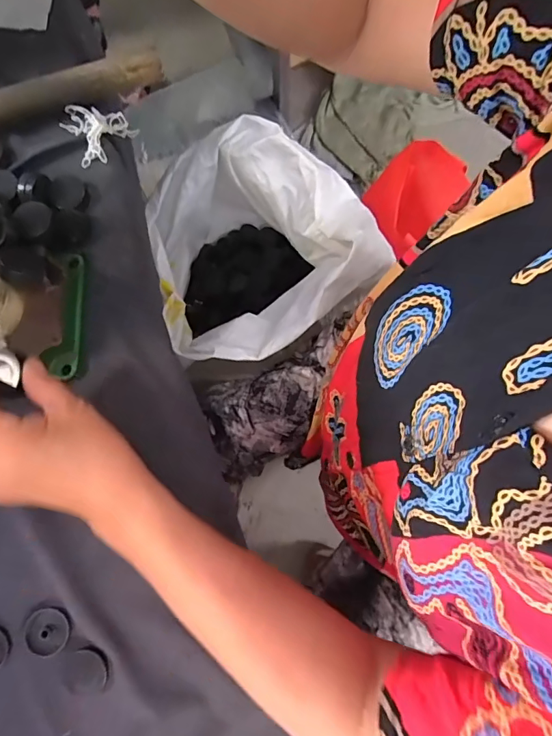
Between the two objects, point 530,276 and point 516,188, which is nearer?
point 530,276

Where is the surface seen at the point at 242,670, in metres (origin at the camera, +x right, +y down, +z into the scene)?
(-0.021, 0.186, 0.271)

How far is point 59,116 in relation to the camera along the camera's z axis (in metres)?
0.433

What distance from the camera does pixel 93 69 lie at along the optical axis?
1.367ft

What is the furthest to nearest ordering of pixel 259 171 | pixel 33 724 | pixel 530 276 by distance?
pixel 259 171 → pixel 33 724 → pixel 530 276

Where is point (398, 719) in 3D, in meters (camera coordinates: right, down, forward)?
(0.068, 0.196, 0.245)

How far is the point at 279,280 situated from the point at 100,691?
53.4cm

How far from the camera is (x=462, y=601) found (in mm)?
244

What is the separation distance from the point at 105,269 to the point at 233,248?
330mm

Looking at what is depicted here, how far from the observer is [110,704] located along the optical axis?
0.329m

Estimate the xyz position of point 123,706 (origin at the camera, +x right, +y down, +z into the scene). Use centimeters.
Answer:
(-11.3, 25.2, 32.8)

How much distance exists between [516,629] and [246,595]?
153mm

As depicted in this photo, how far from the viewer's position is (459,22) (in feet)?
0.725

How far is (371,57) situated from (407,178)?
0.426 meters

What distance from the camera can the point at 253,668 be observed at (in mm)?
267

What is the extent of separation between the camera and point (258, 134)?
21.45 inches

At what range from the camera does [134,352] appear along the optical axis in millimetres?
378

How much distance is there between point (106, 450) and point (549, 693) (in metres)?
0.267

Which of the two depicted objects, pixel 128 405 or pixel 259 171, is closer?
pixel 128 405

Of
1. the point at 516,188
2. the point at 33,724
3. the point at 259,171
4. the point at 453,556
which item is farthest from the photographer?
the point at 259,171

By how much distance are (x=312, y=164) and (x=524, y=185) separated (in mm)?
367

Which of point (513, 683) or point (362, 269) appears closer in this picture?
point (513, 683)

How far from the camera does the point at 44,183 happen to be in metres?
0.406
